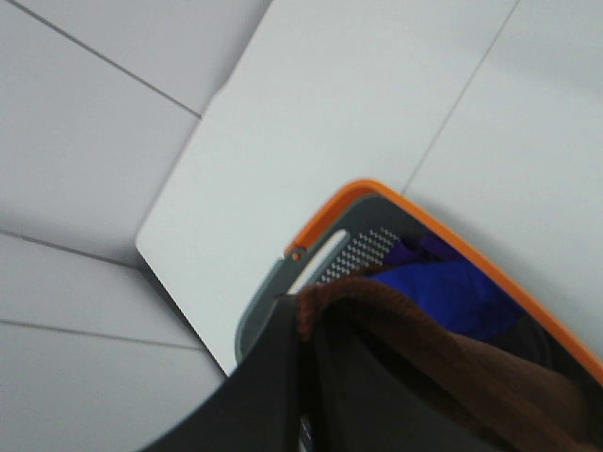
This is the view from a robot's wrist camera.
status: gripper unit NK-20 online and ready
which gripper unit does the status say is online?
the status says unit NK-20 is online.

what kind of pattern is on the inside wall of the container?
rows of small dots or holes

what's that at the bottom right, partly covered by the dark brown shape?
it's an open grey container with an orange rim.

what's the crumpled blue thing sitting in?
a grey bin with an orange rim

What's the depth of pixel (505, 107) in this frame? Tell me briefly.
Estimated at 628 millimeters.

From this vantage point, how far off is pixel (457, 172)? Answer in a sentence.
Pixel (457, 172) sits about 644 millimeters away.

